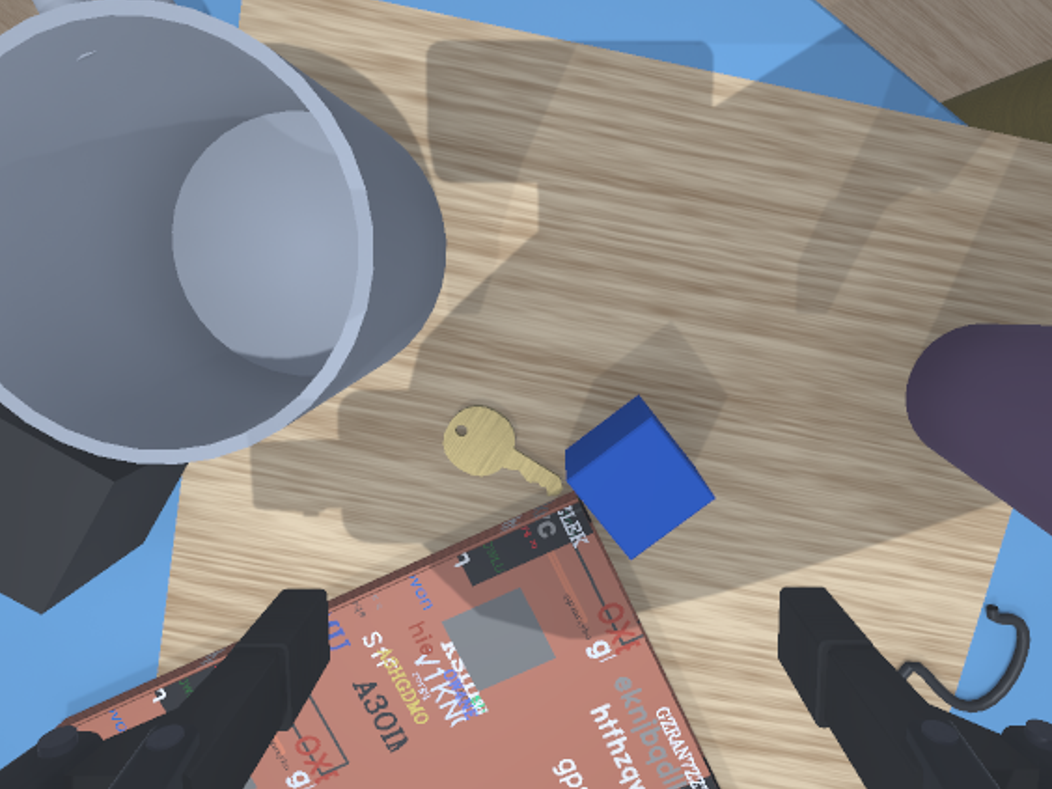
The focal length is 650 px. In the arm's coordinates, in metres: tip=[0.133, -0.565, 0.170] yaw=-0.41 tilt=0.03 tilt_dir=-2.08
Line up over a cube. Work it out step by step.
Cube: pixel (635, 478)
Where the gripper would land: (554, 489)
Error right in the image ≈ 0.023 m
Error up in the image ≈ 0.014 m
Image right, in the arm's axes = (cos(yaw), sin(yaw)) = (cos(-0.41), sin(-0.41)) = (0.917, -0.399)
Image up, in the arm's axes = (-sin(yaw), cos(yaw)) = (0.399, 0.917)
Move = error right × image right + error up × image up = 0.023 × (0.917, -0.399) + 0.014 × (0.399, 0.917) = (0.027, 0.004) m
Goal = tip + move = (0.133, -0.565) + (0.027, 0.004) = (0.160, -0.561) m
Length of the move = √(0.027² + 0.004²) = 0.027 m
Already lined up (within 0.02 m)? 0.027 ≥ 0.02, so no
